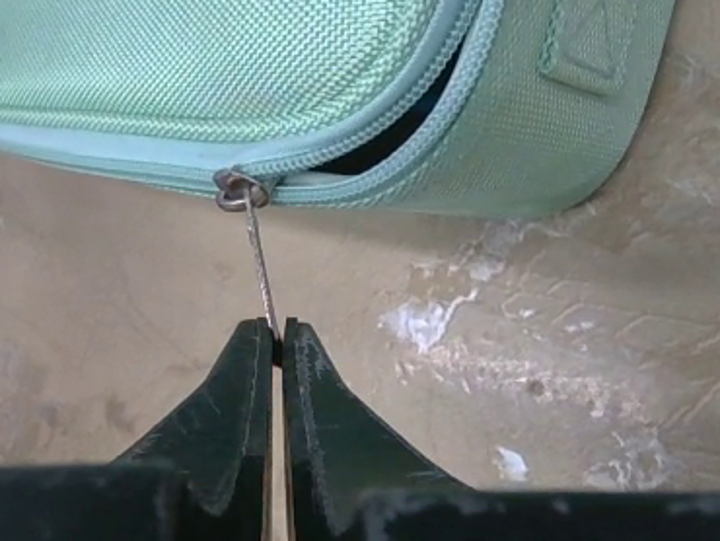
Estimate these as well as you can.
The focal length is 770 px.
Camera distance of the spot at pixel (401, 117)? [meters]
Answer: 0.136 meters
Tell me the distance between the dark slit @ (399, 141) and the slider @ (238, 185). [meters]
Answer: 0.033 meters
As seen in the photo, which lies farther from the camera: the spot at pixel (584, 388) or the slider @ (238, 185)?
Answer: the spot at pixel (584, 388)
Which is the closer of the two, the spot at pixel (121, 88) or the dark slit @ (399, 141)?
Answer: the dark slit @ (399, 141)
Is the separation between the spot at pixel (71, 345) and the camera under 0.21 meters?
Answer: no
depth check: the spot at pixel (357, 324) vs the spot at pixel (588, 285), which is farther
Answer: the spot at pixel (357, 324)
